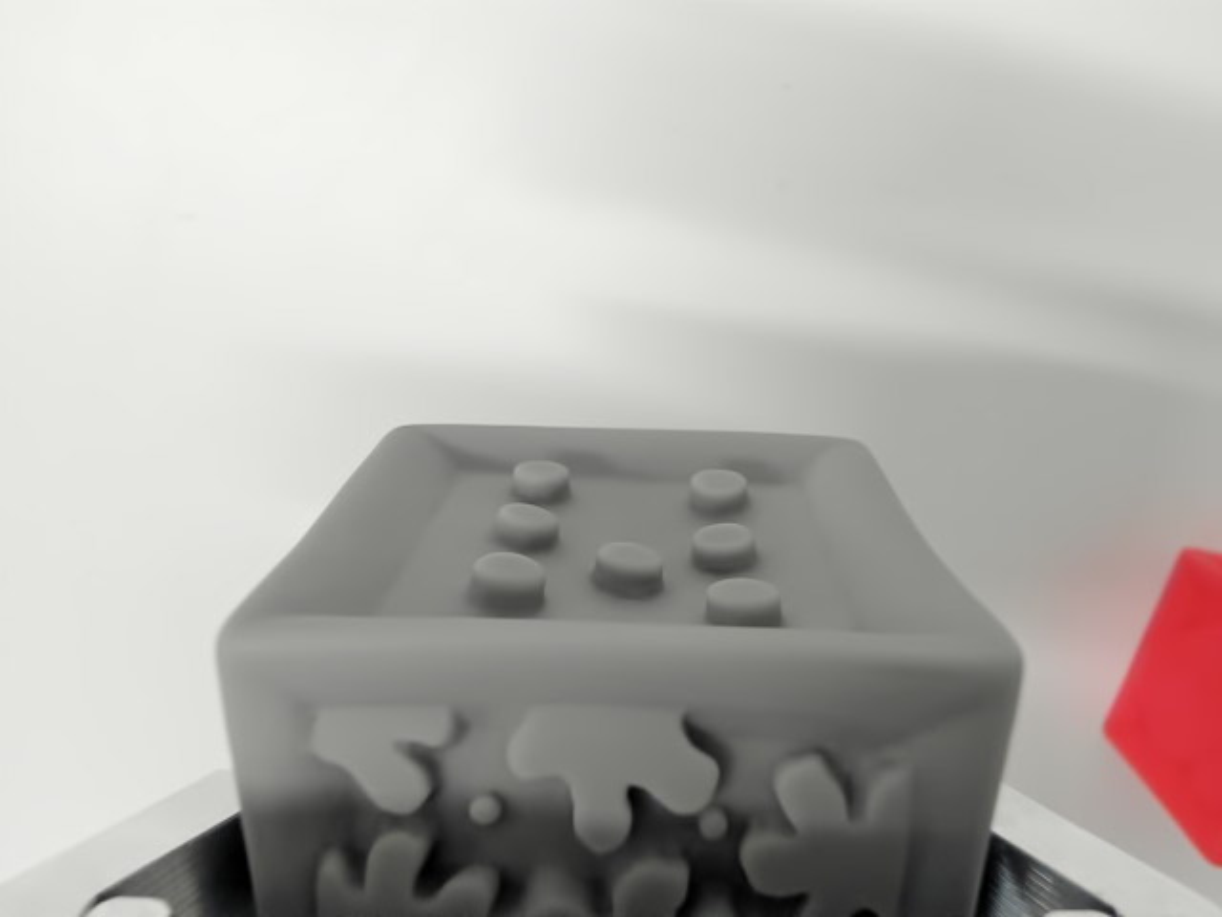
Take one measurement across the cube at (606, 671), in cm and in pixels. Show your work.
Actual size ≈ 5.8 cm
Opposite edges: (220, 671), (1018, 671)
Size in the image = 1018 - 220 = 798 px
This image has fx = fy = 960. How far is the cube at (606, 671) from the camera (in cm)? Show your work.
Distance from the camera = focal length × actual size / size in the image = 960 × 5.8 / 798 = 7.0 cm
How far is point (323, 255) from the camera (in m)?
0.222
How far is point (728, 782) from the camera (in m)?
0.073
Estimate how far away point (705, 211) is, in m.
0.219
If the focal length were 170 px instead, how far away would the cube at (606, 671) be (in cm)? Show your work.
Distance from the camera = focal length × actual size / size in the image = 170 × 5.8 / 798 = 1.2 cm
